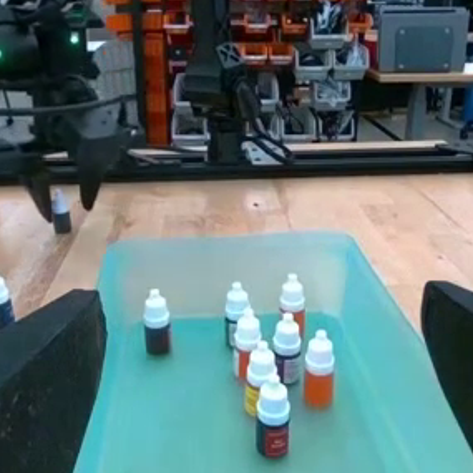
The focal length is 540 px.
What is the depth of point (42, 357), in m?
0.074
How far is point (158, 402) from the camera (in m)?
0.340
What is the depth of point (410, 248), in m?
0.528
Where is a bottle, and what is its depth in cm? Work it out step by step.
Location: (321, 347)
Endpoints: (317, 407), (321, 329)
Apparent size = √((321 - 317)² + (407 - 329)²) = 78 px
Physical size ≈ 4.9 cm
Depth = focal length × physical size / apparent size = 540 × 4.9 / 78 = 33.9 cm
